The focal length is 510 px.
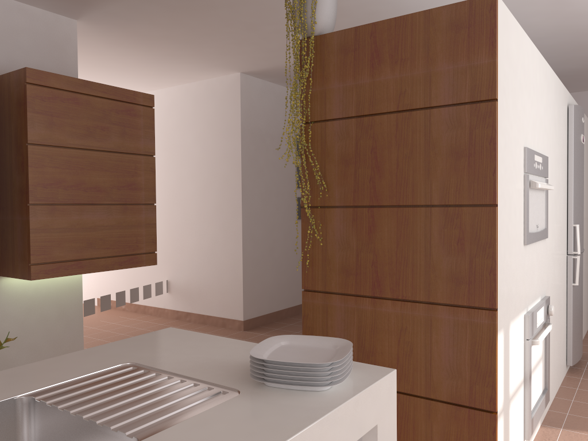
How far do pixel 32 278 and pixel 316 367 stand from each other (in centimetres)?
235

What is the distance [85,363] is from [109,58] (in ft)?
12.1

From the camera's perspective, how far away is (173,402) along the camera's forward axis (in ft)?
3.53

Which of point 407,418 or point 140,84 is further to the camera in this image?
point 140,84

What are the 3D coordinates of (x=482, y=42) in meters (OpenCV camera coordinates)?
(0.72, -0.68, 1.95)

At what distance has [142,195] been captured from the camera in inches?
138

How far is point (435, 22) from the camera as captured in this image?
2053 millimetres

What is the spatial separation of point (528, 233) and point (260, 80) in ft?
11.3

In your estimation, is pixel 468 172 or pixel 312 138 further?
pixel 312 138

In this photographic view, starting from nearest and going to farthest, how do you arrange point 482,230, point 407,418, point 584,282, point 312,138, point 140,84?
point 482,230, point 407,418, point 312,138, point 584,282, point 140,84

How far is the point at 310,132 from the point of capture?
2.35 metres

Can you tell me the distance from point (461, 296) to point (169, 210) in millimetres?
4048

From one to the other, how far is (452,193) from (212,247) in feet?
11.4

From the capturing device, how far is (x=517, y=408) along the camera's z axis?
89.6 inches

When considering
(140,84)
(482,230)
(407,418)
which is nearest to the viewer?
(482,230)

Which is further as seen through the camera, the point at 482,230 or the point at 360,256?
the point at 360,256

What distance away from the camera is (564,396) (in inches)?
125

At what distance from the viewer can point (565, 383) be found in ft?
11.2

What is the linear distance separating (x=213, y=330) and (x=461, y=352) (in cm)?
334

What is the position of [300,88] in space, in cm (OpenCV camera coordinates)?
(3, -63, 244)

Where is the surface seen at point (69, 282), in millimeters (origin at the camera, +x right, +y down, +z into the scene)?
(-1530, 420, 3465)

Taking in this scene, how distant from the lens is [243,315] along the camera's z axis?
496 centimetres

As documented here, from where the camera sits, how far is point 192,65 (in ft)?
15.2
